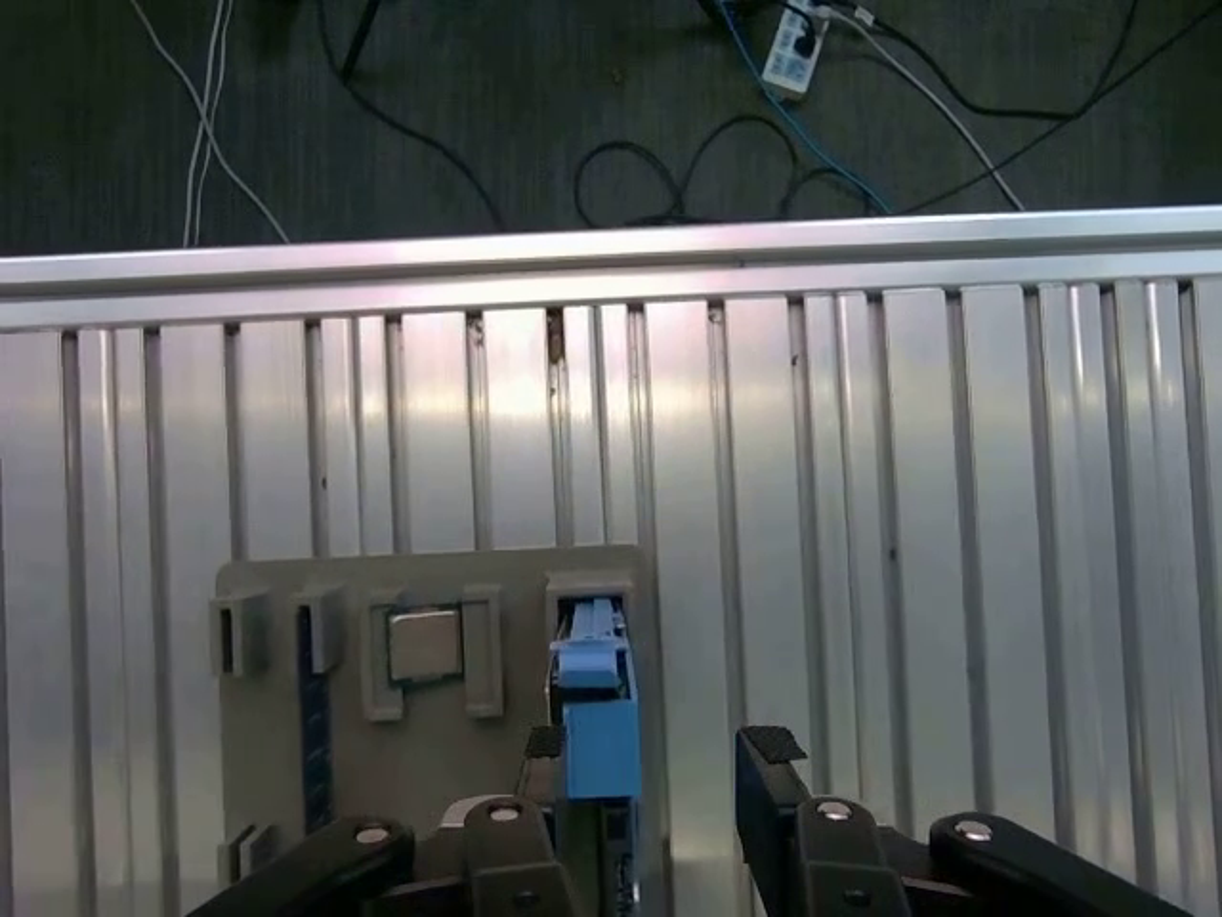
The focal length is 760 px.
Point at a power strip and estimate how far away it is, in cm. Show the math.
Pixel: (791, 67)
Edge pixels: (773, 40), (820, 55)
Apparent size = sqrt((820 - 773)^2 + (55 - 40)^2) = 49 px
True size ≈ 8.1 cm
Depth = focal length * true size / apparent size = 760 * 8.1 / 49 = 125.6 cm
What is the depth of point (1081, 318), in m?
0.379
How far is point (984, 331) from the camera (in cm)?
37.9
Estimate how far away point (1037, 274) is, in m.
0.378
